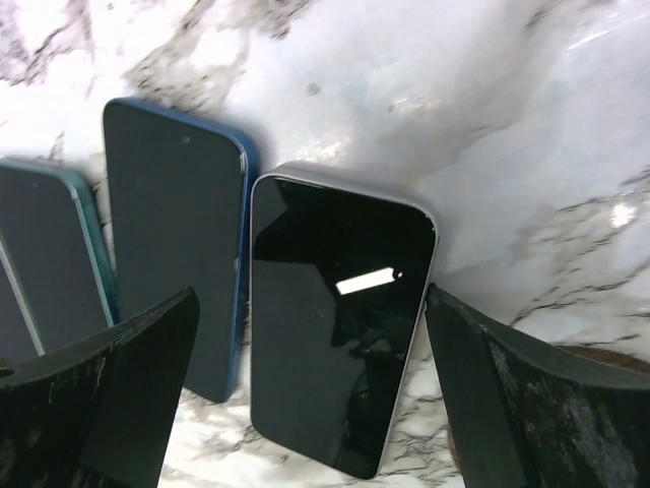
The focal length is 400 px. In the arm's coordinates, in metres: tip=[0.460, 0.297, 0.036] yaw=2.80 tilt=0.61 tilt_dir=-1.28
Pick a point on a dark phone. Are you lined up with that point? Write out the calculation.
Dark phone: at (181, 170)
Going straight down, the gripper lands at: (319, 289)
Offset right in the image ≈ -0.058 m
Offset up in the image ≈ 0.044 m
Image right, in the arm's axes = (cos(yaw), sin(yaw)) = (cos(2.80), sin(2.80)) = (-0.942, 0.335)
Image up, in the arm's axes = (-sin(yaw), cos(yaw)) = (-0.335, -0.942)
Move = offset right × image right + offset up × image up = -0.058 × (-0.942, 0.335) + 0.044 × (-0.335, -0.942) = (0.040, -0.061) m
Goal = tip + move = (0.460, 0.297) + (0.040, -0.061) = (0.500, 0.236) m
Length of the move = √(0.040² + (-0.061)²) = 0.073 m
Lined up (within 0.02 m)? 0.073 ≥ 0.02, so no
